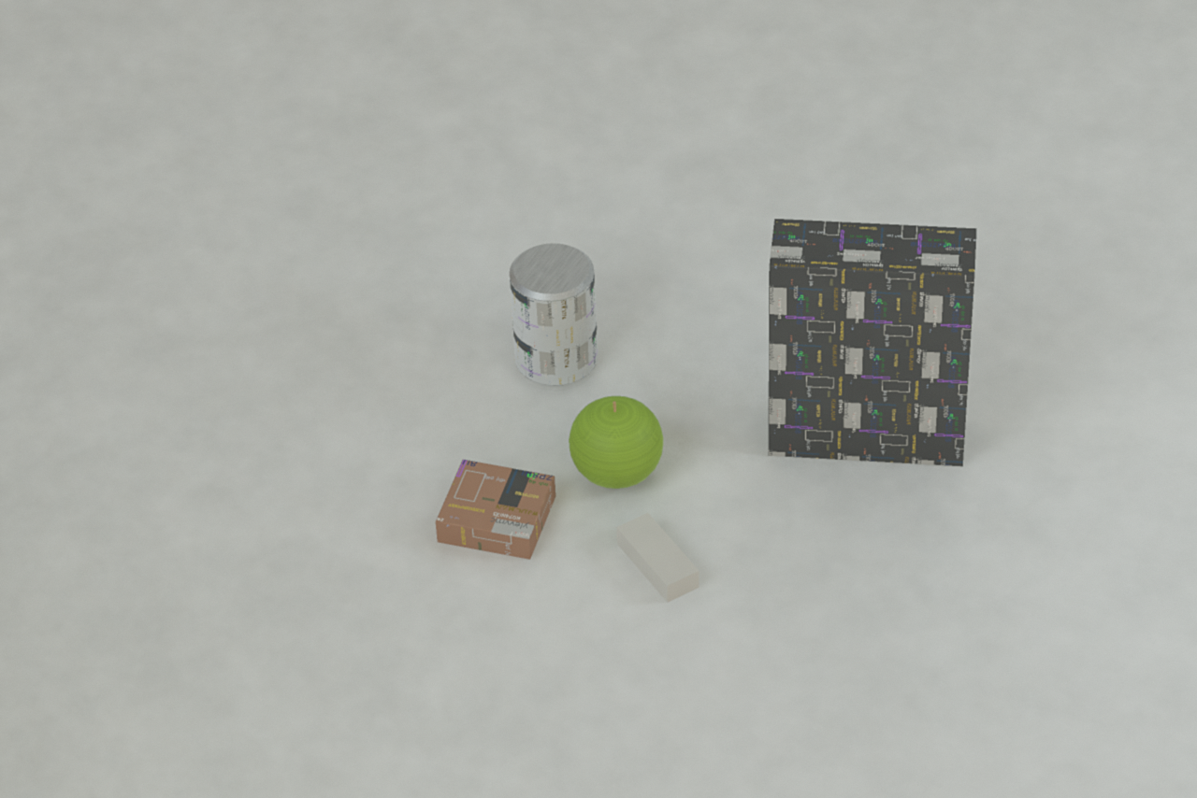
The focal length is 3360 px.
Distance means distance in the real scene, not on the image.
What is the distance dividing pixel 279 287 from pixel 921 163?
0.62m

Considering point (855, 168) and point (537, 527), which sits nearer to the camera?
point (537, 527)

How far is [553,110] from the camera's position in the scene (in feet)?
10.65

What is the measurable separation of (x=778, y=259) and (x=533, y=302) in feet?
0.83

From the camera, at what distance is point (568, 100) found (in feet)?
10.68

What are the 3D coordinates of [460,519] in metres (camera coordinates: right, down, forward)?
(-0.116, 0.101, 2.822)

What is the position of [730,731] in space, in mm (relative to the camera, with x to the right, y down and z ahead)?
(105, 265, 2682)

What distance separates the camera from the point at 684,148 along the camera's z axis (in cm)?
319.9

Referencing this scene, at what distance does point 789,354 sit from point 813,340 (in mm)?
26

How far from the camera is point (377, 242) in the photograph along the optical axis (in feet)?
10.22

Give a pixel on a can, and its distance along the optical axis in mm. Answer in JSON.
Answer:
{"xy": [554, 314], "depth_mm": 2906}

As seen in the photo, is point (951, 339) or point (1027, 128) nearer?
point (951, 339)

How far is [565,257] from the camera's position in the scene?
2.93m

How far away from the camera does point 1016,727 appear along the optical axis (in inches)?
105.33

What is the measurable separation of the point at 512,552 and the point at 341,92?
2.130ft

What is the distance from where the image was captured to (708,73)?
3278 mm

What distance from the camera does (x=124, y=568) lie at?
2830mm

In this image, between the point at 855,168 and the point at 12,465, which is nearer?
the point at 12,465
